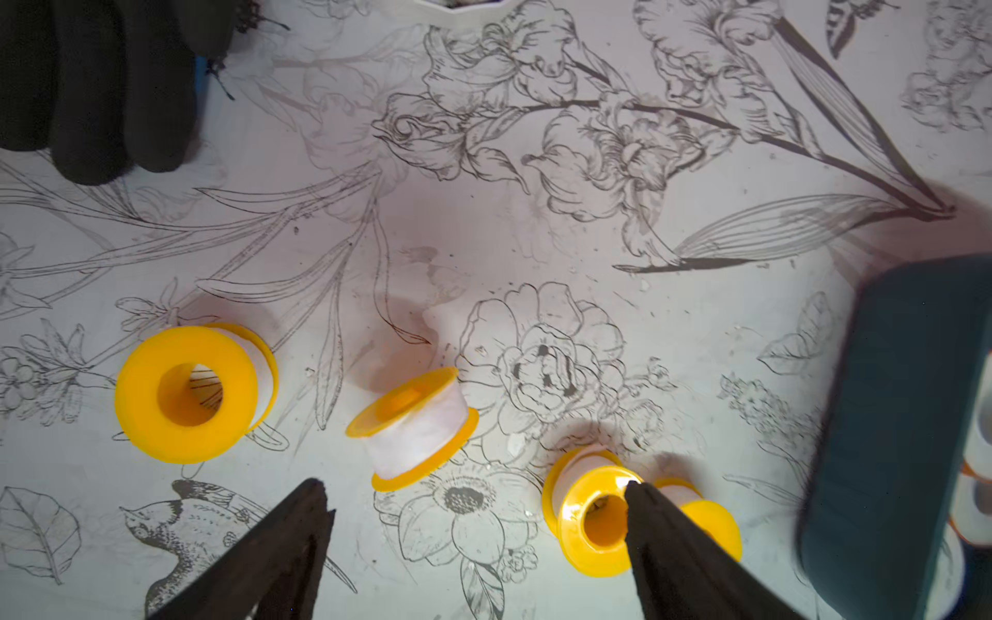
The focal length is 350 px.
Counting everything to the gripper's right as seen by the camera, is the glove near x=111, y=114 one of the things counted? No.
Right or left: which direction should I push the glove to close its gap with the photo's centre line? Right.
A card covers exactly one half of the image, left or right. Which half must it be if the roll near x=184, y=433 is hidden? Left.
